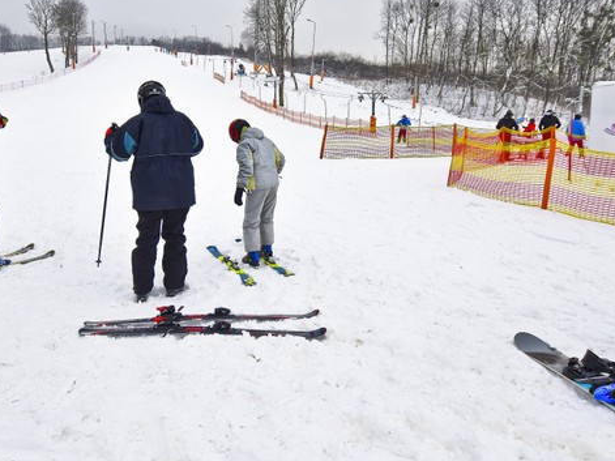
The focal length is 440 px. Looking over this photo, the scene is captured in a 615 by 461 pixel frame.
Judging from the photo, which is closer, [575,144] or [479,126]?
[575,144]

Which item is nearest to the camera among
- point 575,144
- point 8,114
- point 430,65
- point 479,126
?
point 575,144

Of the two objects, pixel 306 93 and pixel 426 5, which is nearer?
pixel 306 93

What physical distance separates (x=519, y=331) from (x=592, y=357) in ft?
2.28

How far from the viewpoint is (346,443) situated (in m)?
2.48

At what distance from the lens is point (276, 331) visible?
358 cm

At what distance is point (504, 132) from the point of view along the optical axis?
526 inches

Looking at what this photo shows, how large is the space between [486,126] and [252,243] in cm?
3619

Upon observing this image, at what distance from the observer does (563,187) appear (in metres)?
9.53

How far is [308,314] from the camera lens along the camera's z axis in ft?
12.7

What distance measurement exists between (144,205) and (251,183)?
128 cm

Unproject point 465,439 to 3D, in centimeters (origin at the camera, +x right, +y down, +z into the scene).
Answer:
(85, 113, 255)

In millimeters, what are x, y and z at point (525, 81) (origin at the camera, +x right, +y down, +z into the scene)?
(23307, -16161, 47137)

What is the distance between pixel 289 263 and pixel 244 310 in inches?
53.5

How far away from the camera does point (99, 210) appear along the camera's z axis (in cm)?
773

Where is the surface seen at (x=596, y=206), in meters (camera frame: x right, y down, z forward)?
(5.34, -0.47, 8.43)

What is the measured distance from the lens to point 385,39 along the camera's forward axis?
197ft

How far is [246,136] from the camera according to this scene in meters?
4.99

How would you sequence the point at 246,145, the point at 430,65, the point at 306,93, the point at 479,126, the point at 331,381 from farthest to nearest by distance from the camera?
1. the point at 430,65
2. the point at 306,93
3. the point at 479,126
4. the point at 246,145
5. the point at 331,381

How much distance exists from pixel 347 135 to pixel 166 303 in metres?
15.9

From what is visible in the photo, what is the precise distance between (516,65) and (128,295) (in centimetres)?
5426

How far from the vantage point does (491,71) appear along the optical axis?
2078 inches

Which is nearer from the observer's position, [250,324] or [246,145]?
[250,324]
